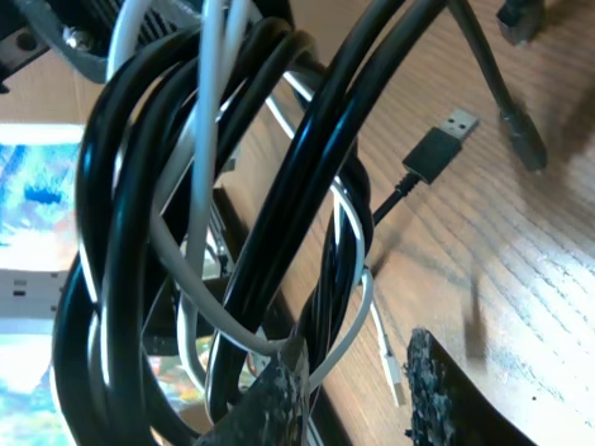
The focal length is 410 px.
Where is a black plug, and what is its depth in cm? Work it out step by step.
Location: (519, 29)
Edges: (499, 22), (542, 22)
Size in pixels = 542 - 499 = 43 px
True size: about 1.6 cm
Distance = focal length * true size / size in pixels = 410 * 1.6 / 43 = 15.3 cm
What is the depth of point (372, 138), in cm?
25.8
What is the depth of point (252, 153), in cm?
46.8
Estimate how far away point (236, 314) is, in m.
0.096
